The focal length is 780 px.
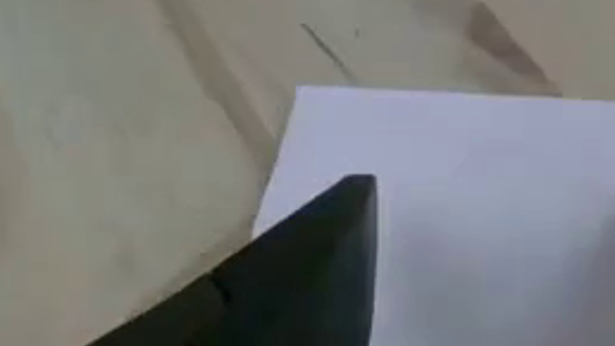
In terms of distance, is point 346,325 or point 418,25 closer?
point 346,325

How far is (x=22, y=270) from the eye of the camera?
0.140m

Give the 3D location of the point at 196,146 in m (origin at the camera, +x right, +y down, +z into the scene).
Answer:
(-0.017, -0.005, 0.132)

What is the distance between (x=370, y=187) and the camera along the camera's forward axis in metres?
0.102

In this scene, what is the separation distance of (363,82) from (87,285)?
0.178ft

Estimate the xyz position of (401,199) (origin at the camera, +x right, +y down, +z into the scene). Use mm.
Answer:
(14, 4, 116)

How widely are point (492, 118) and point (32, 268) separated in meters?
0.079

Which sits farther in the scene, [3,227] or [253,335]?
[3,227]

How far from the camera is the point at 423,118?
11.7cm

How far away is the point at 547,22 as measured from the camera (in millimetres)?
111

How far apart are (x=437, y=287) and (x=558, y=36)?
0.041 metres

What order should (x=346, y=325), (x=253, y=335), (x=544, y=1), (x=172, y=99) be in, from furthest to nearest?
(x=172, y=99)
(x=544, y=1)
(x=346, y=325)
(x=253, y=335)

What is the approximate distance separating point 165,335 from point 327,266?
0.061 feet

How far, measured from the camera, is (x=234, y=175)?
0.419ft

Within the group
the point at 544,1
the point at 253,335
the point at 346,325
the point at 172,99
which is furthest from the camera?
the point at 172,99

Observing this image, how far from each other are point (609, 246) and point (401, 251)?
0.030 m

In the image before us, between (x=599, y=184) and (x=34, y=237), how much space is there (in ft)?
0.303

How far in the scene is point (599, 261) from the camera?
0.104 meters

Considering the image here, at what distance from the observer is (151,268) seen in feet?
0.426

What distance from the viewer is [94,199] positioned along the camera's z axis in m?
0.138

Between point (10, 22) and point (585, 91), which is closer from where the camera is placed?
point (585, 91)

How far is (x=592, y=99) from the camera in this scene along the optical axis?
0.347ft

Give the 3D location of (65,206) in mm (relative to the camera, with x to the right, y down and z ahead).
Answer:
(-39, 5, 140)
